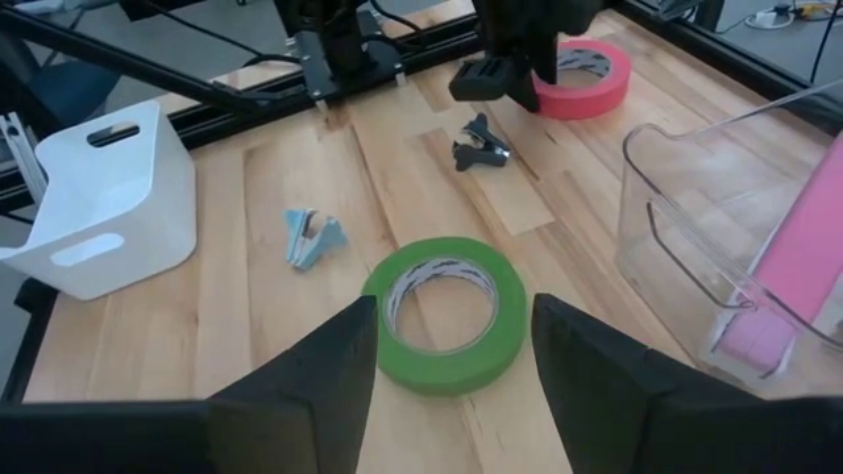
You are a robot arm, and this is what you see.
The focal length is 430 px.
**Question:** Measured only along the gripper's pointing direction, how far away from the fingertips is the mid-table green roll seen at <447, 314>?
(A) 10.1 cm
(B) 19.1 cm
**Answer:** (B) 19.1 cm

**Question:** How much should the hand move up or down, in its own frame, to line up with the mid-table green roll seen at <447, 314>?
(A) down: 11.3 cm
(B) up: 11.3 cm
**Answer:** (A) down: 11.3 cm

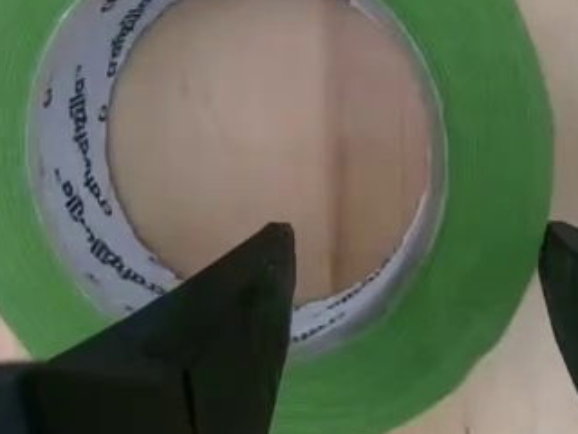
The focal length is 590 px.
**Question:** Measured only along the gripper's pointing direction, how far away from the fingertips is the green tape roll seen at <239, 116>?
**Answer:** 2.7 cm.

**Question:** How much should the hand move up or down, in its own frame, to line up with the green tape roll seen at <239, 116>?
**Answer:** Up: 1.8 cm.

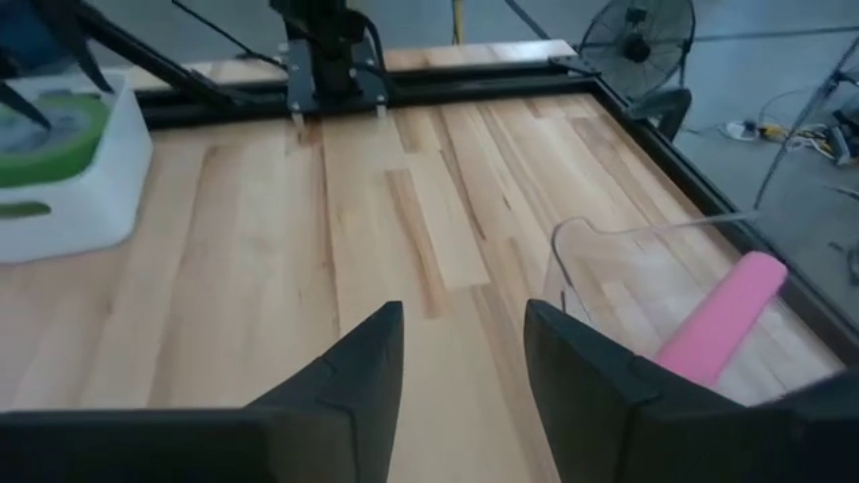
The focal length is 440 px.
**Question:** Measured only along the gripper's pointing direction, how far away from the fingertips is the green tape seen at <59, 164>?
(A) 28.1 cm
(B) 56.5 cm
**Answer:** (A) 28.1 cm

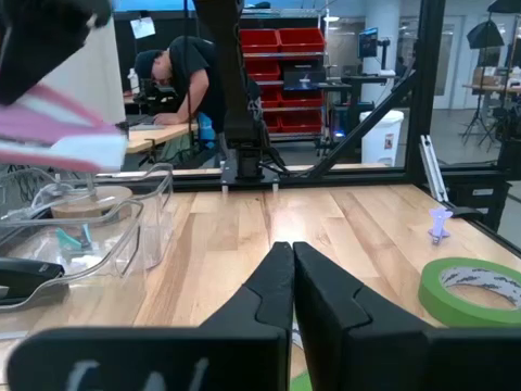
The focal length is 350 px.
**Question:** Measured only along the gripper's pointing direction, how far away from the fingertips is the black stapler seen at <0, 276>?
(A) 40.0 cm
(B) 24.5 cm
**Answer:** (B) 24.5 cm

